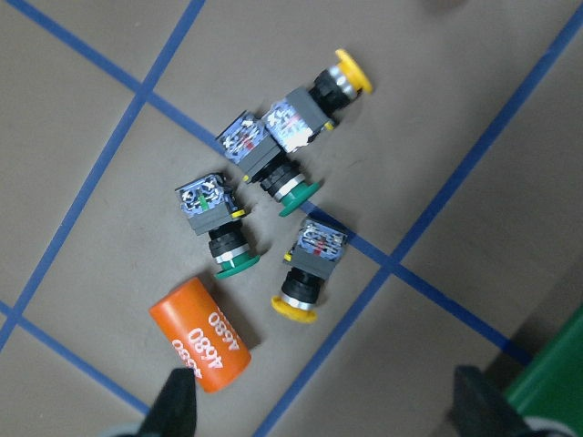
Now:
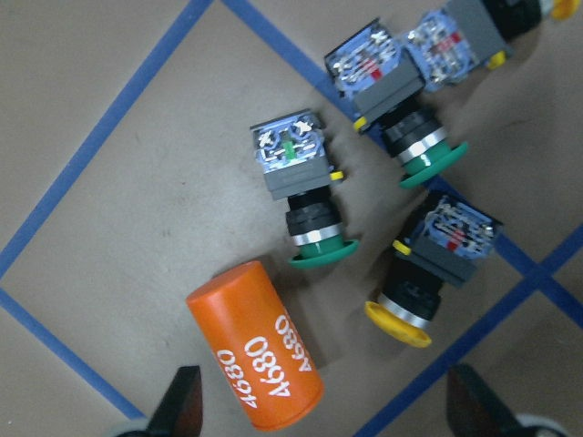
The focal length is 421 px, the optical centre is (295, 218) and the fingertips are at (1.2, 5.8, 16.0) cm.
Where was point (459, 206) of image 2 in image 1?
[317, 225]
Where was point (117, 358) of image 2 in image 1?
[111, 358]
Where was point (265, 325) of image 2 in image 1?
[200, 320]
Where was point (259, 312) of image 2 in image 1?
[195, 312]
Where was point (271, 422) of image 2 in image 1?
[213, 386]
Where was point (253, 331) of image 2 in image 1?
[192, 325]
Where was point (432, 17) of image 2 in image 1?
[279, 106]
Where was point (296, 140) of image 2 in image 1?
[206, 194]
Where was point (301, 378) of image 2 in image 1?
[230, 354]
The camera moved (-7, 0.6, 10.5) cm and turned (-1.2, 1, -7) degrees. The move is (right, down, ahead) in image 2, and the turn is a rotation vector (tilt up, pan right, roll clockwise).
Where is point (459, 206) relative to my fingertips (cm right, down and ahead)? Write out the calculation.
In image 1: (317, 225)
Lens distortion: small
With the camera's turn undone = (317, 225) rotated by (1.2, -1, 7) degrees = (309, 218)
Disparity in x = 309 - 459 = -150 px
Pixels from centre = 309 - 295 = 14 px
Depth = (focal length × move right - pixels from centre × move ahead) / disparity = (421 × (-7) - 14 × 10.5) / (-150) = (-2947 - 147) / (-150) = -3094 / (-150) = 20.6 cm
Right of the camera = (x - centre x) × depth / focal length = (459 - 295) × 20.6 / 421 = 8.0 cm
Down from the camera = (y - centre y) × depth / focal length = (206 - 218) × 20.6 / 421 = -0.6 cm
Offset = (right, down, depth) - fingertips = (8.0, -0.6, 20.6) - (1.2, 5.8, 16.0) = (6.8, -6.4, 4.6) cm
Would the fingertips close on that exact spot? no
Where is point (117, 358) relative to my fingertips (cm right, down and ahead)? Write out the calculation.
In image 1: (111, 358)
Lens distortion: small
With the camera's turn undone = (111, 358) rotated by (1.2, -1, 7) degrees = (88, 326)
Disparity in y = 326 - 358 = -32 px
Pixels from centre = 326 - 218 = 108 px
Depth = (focal length × move down - pixels from centre × move ahead) / disparity = (421 × 0.6 - 108 × 10.5) / (-32) = (252.6 - 1134) / (-32) = -881.4 / (-32) = 27.5 cm
Right of the camera = (x - centre x) × depth / focal length = (117 - 295) × 27.5 / 421 = -11.6 cm
Down from the camera = (y - centre y) × depth / focal length = (358 - 218) × 27.5 / 421 = 9.1 cm
Offset = (right, down, depth) - fingertips = (-11.6, 9.1, 27.5) - (1.2, 5.8, 16.0) = (-12.8, 3.3, 11.5) cm
Would the fingertips close on that exact spot? no
